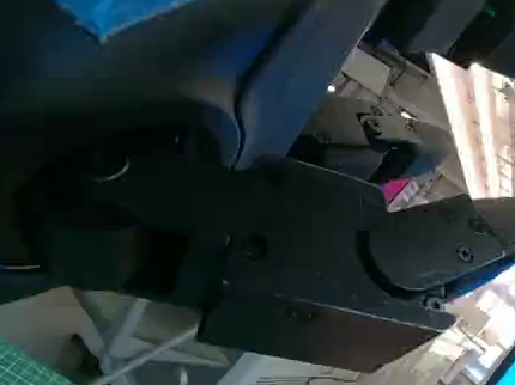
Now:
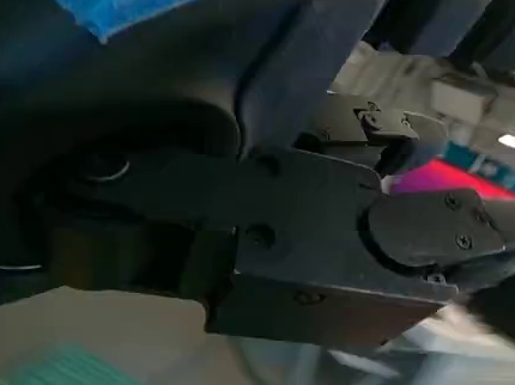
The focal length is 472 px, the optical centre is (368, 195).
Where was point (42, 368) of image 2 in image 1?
out of view
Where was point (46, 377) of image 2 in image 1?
out of view
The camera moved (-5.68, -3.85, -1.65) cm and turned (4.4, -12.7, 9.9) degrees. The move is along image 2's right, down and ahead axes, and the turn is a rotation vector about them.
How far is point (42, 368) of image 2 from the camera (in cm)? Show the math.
In image 1: out of view, so can't triangulate
Depth by eye ≈ 36.6 cm
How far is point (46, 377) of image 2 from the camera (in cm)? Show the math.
In image 1: out of view, so can't triangulate
Depth by eye ≈ 36.0 cm
